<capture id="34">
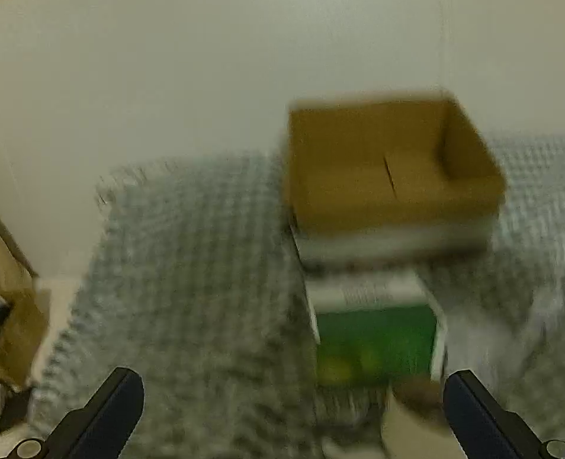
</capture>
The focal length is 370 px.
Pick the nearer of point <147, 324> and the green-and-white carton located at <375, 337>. the green-and-white carton located at <375, 337>
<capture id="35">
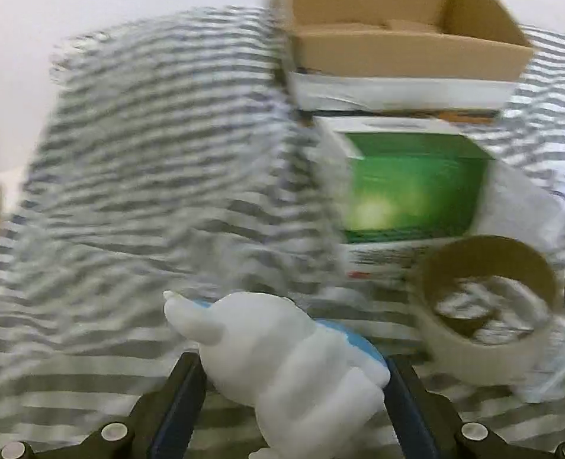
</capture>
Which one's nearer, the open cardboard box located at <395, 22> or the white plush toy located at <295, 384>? the white plush toy
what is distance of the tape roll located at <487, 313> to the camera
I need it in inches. 7.0 in
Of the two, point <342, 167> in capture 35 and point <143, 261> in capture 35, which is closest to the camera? point <342, 167> in capture 35
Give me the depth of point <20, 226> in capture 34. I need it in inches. 25.2 in
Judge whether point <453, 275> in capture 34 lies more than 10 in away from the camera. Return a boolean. true
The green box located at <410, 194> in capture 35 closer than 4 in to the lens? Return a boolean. false
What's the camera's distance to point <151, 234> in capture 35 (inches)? 10.0 in
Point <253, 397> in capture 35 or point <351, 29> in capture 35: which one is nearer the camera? point <253, 397> in capture 35
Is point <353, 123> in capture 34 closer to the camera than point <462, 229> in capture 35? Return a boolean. false
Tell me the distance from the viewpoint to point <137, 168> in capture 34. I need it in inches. 22.5 in
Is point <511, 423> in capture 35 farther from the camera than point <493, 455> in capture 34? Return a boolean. true
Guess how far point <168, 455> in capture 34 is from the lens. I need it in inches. 7.8 in
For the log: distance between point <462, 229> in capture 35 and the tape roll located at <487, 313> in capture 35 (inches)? 2.0 in
